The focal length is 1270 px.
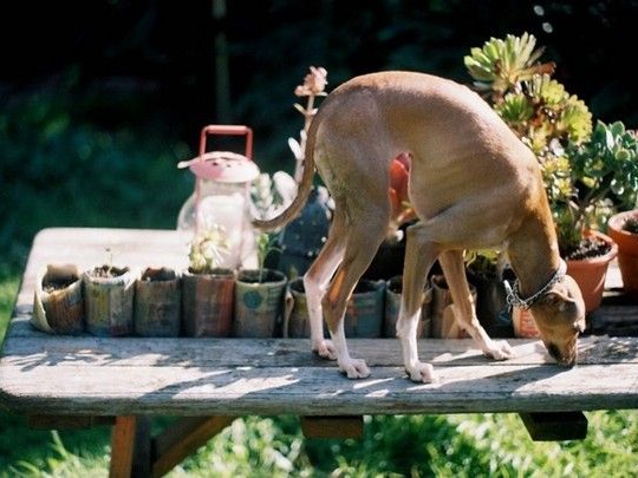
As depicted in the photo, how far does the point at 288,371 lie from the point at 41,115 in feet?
14.7

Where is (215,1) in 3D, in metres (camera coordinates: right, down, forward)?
(-0.58, -1.32, 7.05)

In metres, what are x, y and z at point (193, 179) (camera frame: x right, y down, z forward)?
(-0.69, -0.32, 6.91)

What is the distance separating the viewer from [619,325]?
3.60 meters

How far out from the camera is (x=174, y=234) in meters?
4.18

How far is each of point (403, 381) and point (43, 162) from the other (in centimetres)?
423

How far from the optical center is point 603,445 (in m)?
4.41

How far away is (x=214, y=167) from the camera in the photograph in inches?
142

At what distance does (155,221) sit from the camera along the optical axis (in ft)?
21.2

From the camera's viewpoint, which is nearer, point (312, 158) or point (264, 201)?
point (312, 158)

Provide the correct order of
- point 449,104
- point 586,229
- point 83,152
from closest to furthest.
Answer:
point 449,104 → point 586,229 → point 83,152

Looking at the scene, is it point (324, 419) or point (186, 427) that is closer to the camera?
point (324, 419)

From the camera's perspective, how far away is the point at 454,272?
3.35 metres

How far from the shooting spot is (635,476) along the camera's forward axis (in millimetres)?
4312

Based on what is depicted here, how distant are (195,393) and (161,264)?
839 millimetres

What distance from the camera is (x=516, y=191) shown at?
3.12 m

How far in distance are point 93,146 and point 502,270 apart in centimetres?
403

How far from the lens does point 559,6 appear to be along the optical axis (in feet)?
18.6

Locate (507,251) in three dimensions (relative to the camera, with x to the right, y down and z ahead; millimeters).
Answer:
(481, 33, 3238)

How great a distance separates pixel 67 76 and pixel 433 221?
4886 millimetres

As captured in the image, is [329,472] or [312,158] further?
[329,472]

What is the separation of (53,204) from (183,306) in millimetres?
3272

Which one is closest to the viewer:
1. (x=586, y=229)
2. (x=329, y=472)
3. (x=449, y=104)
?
(x=449, y=104)
